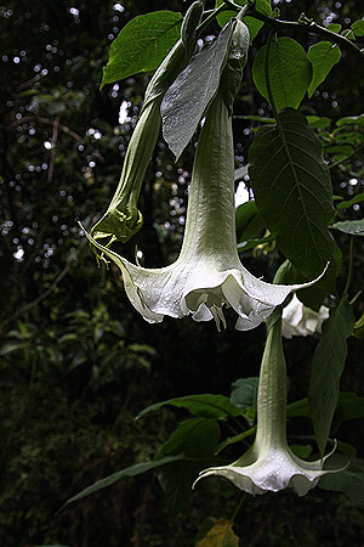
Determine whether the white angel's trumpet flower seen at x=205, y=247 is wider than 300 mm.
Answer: No
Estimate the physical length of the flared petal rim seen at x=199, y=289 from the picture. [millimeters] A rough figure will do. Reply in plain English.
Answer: 183 mm or so.
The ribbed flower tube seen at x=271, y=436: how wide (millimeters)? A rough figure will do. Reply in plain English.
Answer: About 143 mm across.
